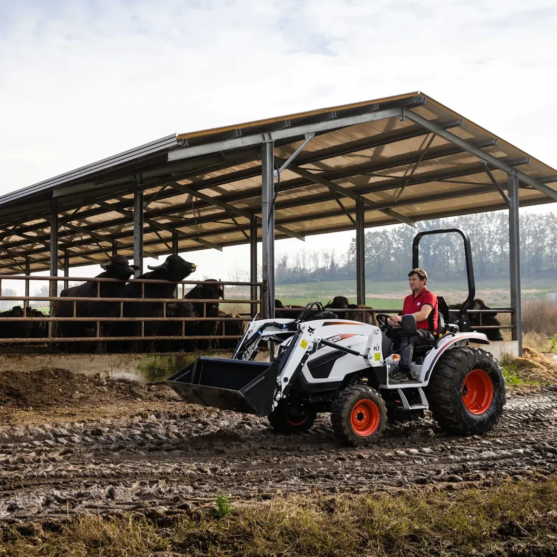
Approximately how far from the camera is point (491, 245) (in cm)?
6084

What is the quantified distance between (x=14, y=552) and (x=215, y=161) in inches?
372

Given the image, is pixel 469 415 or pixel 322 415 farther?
pixel 322 415

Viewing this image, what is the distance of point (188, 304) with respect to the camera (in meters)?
12.7

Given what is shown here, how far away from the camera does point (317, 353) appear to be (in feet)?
19.5

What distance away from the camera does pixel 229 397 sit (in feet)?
18.5

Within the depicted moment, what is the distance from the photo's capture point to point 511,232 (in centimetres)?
1526

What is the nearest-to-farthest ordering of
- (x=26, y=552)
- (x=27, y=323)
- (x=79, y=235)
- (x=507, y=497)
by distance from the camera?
(x=26, y=552)
(x=507, y=497)
(x=27, y=323)
(x=79, y=235)

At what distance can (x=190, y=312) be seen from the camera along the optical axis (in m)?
12.6

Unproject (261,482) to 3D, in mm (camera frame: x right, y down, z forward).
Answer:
(-135, 1621, 4762)

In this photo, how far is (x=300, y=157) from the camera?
45.7 feet

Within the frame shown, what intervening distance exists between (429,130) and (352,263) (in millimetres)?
50447

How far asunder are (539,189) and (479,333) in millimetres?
9904

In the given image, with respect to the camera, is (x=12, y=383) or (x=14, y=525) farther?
(x=12, y=383)

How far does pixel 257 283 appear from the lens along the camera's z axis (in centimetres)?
1127

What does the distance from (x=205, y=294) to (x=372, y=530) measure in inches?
400

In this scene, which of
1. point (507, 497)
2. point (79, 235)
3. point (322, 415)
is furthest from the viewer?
point (79, 235)

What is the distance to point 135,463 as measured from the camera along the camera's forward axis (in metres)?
5.36

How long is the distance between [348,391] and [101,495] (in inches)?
102

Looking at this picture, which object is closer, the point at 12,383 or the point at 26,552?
the point at 26,552

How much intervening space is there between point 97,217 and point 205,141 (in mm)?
11301

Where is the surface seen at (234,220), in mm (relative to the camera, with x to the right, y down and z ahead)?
(-1440, -1913, 19672)

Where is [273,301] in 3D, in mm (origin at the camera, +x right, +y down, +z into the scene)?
(-88, 407, 10820)
